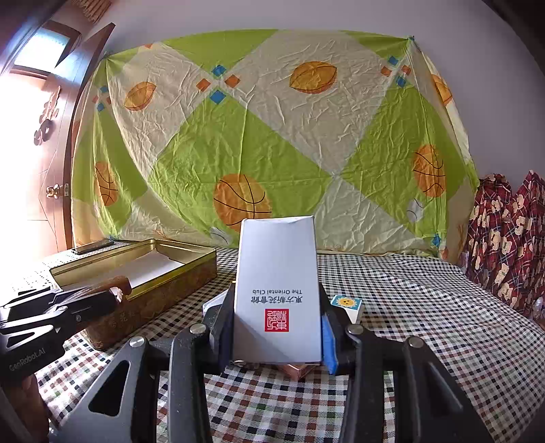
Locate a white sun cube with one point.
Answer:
(347, 305)

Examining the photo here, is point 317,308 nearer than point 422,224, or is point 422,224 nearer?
point 317,308

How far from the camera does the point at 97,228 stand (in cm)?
59.4

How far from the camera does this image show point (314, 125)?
0.48m

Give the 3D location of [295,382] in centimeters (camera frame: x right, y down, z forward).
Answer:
(1.8, 13.1, 15.2)

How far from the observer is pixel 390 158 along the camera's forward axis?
1.587 feet

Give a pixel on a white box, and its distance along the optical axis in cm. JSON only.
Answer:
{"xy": [278, 290], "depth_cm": 9.6}

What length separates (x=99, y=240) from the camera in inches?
23.83

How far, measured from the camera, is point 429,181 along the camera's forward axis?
0.48 metres

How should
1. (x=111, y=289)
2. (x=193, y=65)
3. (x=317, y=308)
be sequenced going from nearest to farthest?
1. (x=317, y=308)
2. (x=111, y=289)
3. (x=193, y=65)

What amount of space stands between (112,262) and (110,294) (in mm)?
294

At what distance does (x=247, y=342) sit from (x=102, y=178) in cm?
78.4

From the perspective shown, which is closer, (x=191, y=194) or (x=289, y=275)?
(x=289, y=275)

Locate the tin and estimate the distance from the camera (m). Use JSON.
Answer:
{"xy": [153, 296], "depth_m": 0.230}

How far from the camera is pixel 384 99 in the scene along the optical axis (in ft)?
1.49

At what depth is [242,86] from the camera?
472 mm

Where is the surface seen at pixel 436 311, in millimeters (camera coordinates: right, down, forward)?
(257, 123, 243)

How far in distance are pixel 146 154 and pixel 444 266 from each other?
899 millimetres

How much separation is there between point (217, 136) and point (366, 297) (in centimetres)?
51.2

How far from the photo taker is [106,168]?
530 millimetres
